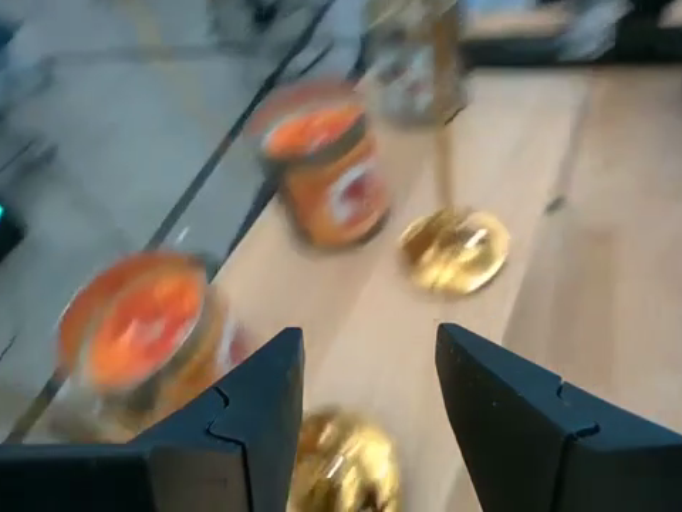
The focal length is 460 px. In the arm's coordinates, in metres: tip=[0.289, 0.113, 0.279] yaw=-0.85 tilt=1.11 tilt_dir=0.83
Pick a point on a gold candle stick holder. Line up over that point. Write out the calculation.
Gold candle stick holder: pixel (453, 242)
Spot straight below the gripper: below the image
Gap right in the image: about 0.042 m
Gap up in the image: about 0.136 m
Image right, in the arm's axes = (cos(yaw), sin(yaw)) = (cos(-0.85), sin(-0.85)) = (0.660, -0.751)
Image up, in the arm's axes = (-sin(yaw), cos(yaw)) = (0.751, 0.660)
Move = gap right * image right + gap up * image up = 0.042 * (0.660, -0.751) + 0.136 * (0.751, 0.660) = (0.130, 0.058) m
New position = tip + move = (0.289, 0.113) + (0.130, 0.058) = (0.419, 0.171) m
Length of the move = sqrt(0.130^2 + 0.058^2) = 0.142 m
Lined up to begin with (within 0.02 m)? 0.142 >= 0.02, so no
